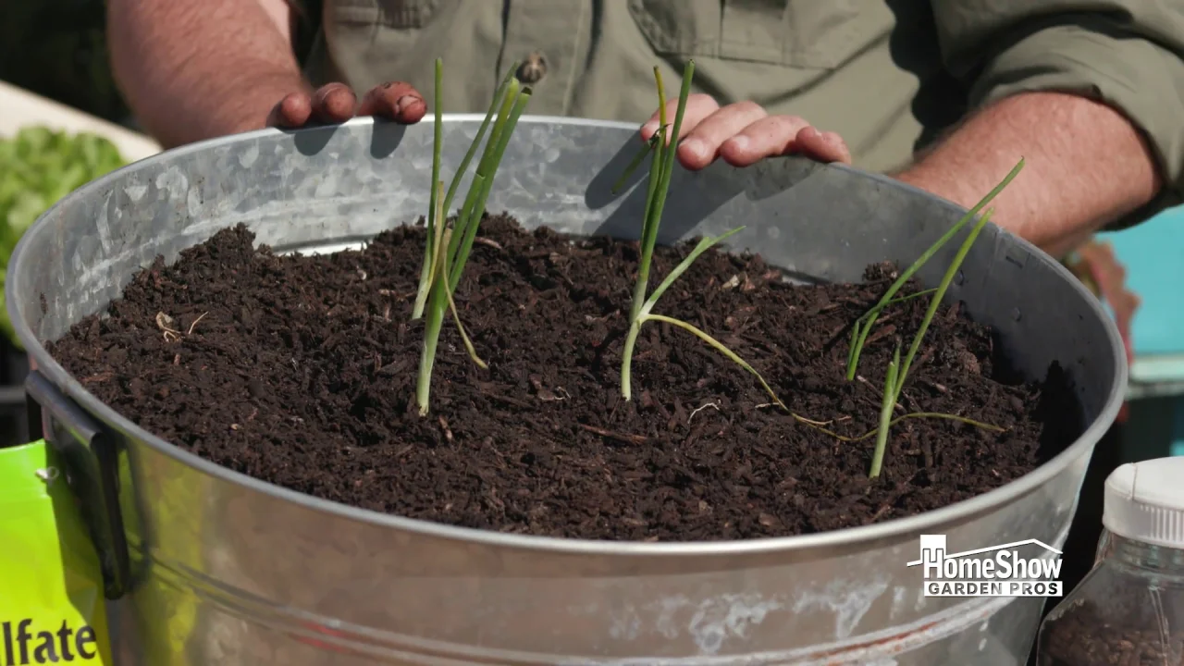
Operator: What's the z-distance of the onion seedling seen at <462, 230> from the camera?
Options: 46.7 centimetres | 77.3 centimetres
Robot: 77.3 centimetres
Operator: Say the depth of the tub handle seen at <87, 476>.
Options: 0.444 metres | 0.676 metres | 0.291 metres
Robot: 0.676 metres
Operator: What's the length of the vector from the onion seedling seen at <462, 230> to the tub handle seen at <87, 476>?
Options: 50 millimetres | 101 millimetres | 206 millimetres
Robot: 206 millimetres
